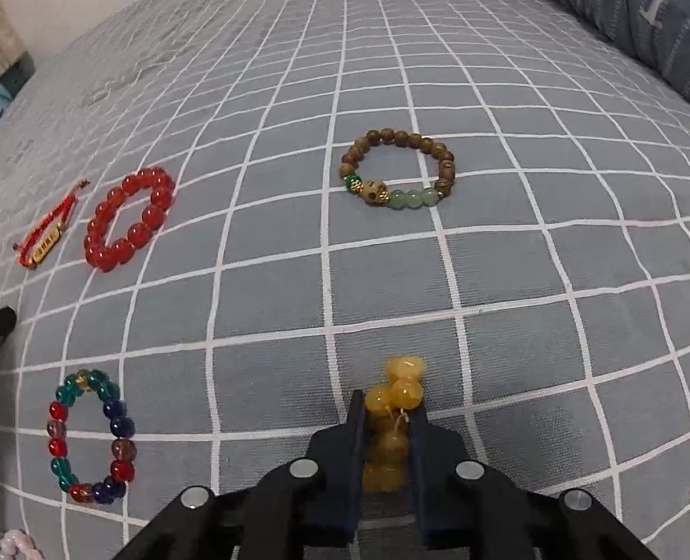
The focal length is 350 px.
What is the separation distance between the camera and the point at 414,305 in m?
0.131

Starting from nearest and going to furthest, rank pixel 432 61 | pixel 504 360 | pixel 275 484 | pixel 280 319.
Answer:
pixel 275 484 → pixel 504 360 → pixel 280 319 → pixel 432 61

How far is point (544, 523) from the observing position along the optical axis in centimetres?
5.3

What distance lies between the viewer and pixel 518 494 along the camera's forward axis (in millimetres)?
59

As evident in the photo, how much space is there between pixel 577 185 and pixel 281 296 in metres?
0.157

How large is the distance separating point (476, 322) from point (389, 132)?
11.6 centimetres

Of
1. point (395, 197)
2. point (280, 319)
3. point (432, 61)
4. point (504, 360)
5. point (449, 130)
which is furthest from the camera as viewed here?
point (432, 61)

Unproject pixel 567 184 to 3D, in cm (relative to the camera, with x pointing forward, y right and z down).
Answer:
(15.2, 11.3, -5.3)

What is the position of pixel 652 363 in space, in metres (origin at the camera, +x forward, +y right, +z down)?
(0.100, 0.124, 0.031)

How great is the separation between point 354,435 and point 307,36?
414mm

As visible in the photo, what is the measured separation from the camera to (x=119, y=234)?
0.610 feet

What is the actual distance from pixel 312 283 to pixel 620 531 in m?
0.131

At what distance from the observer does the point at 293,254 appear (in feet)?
0.495

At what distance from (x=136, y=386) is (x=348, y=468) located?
0.106m

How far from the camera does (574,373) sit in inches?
4.19

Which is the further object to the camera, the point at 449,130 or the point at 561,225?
the point at 449,130

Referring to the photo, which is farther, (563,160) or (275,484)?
(563,160)

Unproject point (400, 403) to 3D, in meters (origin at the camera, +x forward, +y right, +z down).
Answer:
(0.102, 0.016, 0.038)

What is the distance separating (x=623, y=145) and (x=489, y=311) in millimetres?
167

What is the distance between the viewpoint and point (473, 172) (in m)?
0.164

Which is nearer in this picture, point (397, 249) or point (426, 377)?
point (426, 377)

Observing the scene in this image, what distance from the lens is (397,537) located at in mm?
90

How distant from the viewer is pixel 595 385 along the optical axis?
0.102m
